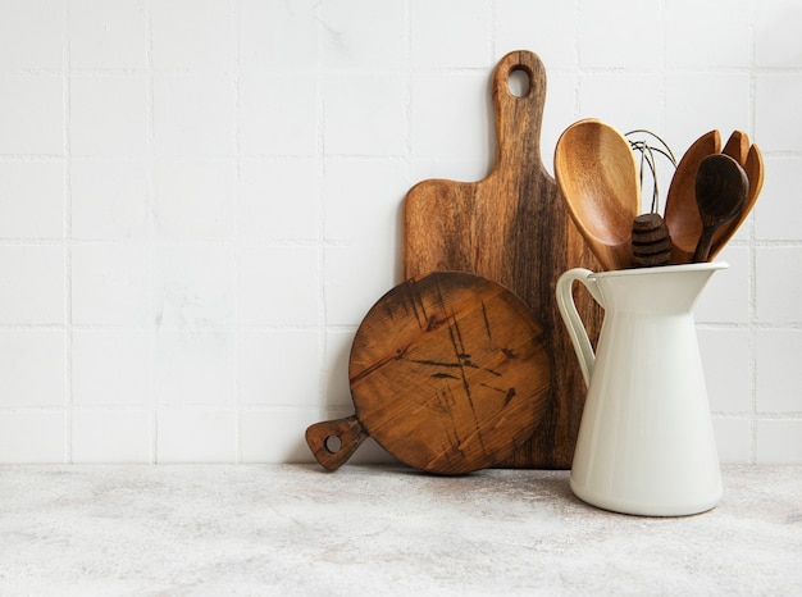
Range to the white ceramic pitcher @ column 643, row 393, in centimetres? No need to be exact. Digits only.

109

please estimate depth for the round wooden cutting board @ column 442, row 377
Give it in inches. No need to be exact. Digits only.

49

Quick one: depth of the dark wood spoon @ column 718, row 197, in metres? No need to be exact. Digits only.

1.04

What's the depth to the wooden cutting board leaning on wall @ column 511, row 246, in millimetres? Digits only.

1280

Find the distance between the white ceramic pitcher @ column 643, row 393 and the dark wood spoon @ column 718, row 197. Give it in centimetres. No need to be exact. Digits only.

22

